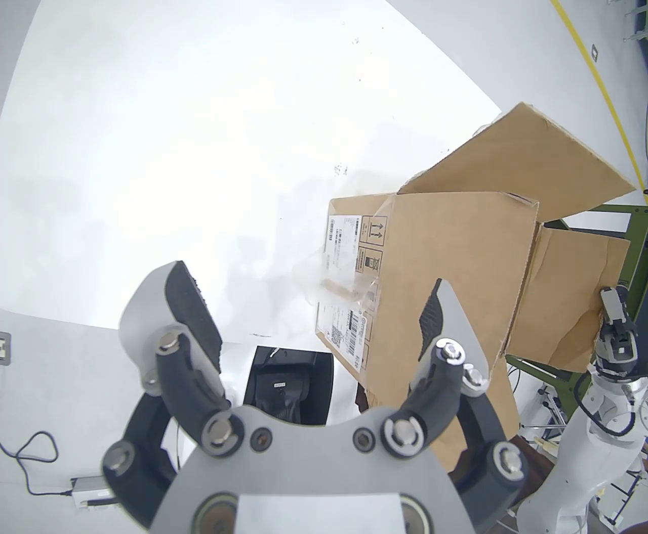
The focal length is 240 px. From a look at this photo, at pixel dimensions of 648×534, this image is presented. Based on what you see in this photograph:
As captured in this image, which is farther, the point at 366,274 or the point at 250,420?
the point at 366,274

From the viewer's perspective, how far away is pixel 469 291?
18.5 cm

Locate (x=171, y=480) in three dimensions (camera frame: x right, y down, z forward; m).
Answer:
(-0.042, 0.062, 0.066)

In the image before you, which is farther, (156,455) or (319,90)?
(319,90)

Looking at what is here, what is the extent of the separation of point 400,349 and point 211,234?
0.916 feet

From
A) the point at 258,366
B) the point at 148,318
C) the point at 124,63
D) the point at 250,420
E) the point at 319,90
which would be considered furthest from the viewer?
the point at 258,366

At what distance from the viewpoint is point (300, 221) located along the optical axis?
1.258ft

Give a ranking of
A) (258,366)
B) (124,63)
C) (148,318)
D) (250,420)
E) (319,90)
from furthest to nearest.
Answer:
1. (258,366)
2. (319,90)
3. (124,63)
4. (148,318)
5. (250,420)

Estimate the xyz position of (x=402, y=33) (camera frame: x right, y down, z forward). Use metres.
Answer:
(0.149, -0.401, 0.384)

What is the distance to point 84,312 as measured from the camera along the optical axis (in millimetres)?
292

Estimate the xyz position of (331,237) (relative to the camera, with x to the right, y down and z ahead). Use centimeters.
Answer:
(2.7, -4.9, 38.0)

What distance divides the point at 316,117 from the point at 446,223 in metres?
0.27

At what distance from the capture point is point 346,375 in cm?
85.8

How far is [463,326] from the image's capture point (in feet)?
0.31

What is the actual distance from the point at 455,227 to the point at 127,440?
22.7cm

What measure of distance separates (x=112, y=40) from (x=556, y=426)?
395.7cm

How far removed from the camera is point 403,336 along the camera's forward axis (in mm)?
233

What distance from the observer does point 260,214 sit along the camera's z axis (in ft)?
1.17

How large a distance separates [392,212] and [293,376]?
0.78 meters

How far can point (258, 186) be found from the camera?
34.8 cm

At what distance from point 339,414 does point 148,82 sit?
3.242 feet

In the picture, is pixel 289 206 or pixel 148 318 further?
pixel 289 206

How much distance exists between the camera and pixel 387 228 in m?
0.26
